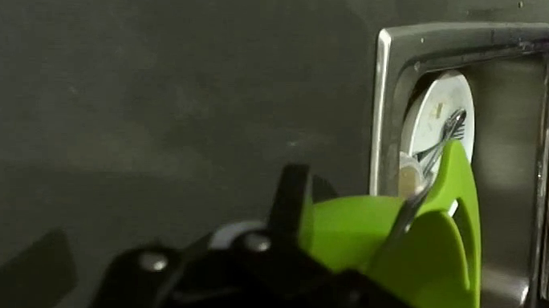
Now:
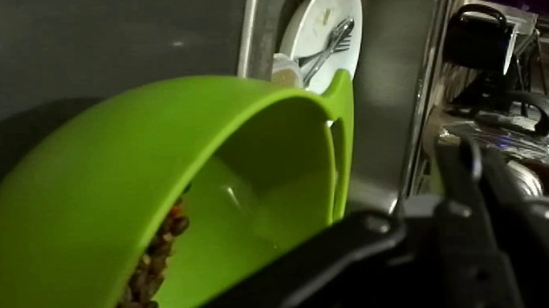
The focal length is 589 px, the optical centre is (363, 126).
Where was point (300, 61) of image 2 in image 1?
[418, 156]
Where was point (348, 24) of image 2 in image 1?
[461, 114]
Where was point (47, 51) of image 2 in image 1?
[222, 190]
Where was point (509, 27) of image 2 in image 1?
out of view
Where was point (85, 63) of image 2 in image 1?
[249, 195]
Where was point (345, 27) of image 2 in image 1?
[458, 117]
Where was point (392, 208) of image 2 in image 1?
[524, 298]
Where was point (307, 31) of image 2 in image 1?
[422, 127]
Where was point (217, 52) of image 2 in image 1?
[351, 168]
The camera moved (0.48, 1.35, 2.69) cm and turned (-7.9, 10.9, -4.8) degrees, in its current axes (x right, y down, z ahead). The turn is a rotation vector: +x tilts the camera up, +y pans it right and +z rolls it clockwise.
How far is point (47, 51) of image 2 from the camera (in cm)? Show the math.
Match in image 1: (222, 190)
Lens distortion: small
Without the rotation = (222, 190) rotated by (7.9, -10.9, 4.8) degrees = (95, 92)
Parallax in x = 95 - 47 = 48 px
Pixels from centre = 95 - 363 = -268 px
Depth = (focal length * move right - pixels from centre * move ahead) / parallax = (589 * 0.48 - (-268) * 2.69) / 48 = (282.72 - (-720.92)) / 48 = 1003.64 / 48 = 20.9 cm
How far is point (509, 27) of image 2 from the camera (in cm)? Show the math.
Match in image 1: out of view, so can't triangulate
Estimated depth ~ 88.4 cm
